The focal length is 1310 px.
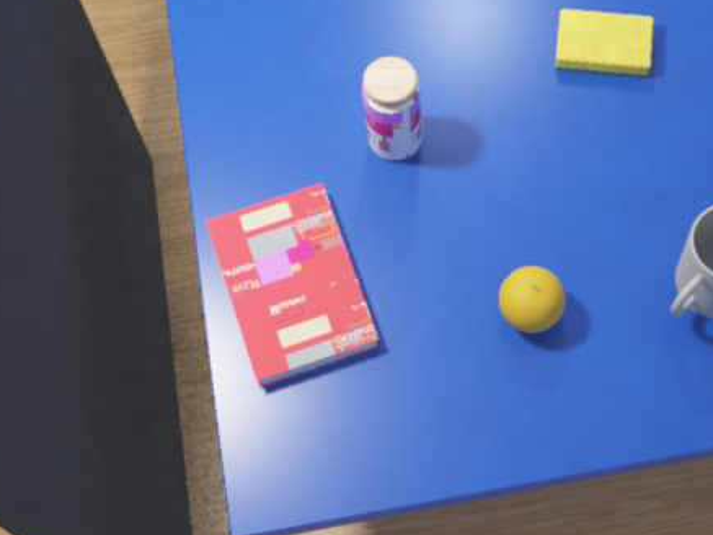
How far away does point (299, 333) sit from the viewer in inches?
53.86

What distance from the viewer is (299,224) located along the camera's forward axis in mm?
1418

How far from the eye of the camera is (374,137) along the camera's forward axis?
143.3cm

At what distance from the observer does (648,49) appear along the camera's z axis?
147.2 cm

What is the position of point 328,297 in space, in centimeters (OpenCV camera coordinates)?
(-2.9, 3.2, 138.2)

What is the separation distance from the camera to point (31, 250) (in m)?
1.274

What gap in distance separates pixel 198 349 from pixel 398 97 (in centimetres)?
81.7

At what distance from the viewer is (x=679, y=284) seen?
136.7 cm

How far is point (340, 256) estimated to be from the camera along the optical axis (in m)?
1.399

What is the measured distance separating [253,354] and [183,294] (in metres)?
0.749

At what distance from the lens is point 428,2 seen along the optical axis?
60.98 inches

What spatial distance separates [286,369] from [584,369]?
0.309 meters

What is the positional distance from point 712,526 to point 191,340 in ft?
2.729

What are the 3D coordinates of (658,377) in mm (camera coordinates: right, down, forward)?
(312, 114, 1344)
